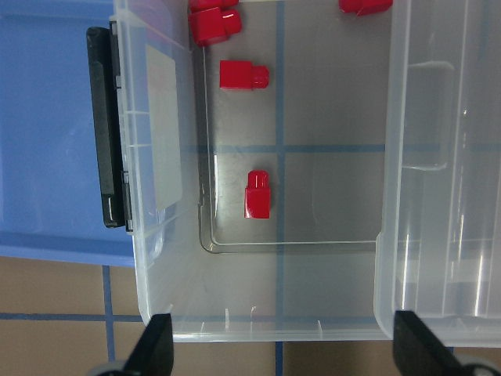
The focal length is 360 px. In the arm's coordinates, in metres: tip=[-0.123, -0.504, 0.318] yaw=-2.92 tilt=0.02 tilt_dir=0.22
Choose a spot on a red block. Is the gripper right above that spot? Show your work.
Red block: pixel (258, 193)
Going straight down, the gripper lands at: (269, 210)
Offset right in the image ≈ -0.013 m
Offset up in the image ≈ 0.020 m
Image right, in the arm's axes = (cos(yaw), sin(yaw)) = (cos(-2.92), sin(-2.92)) = (-0.976, -0.220)
Image up, in the arm's axes = (-sin(yaw), cos(yaw)) = (0.220, -0.976)
Move = offset right × image right + offset up × image up = -0.013 × (-0.976, -0.220) + 0.020 × (0.220, -0.976) = (0.017, -0.017) m
Goal = tip + move = (-0.123, -0.504) + (0.017, -0.017) = (-0.106, -0.521) m
Distance to move = √(0.017² + (-0.017)²) = 0.024 m
Lined up (within 0.02 m)? 0.024 ≥ 0.02, so no
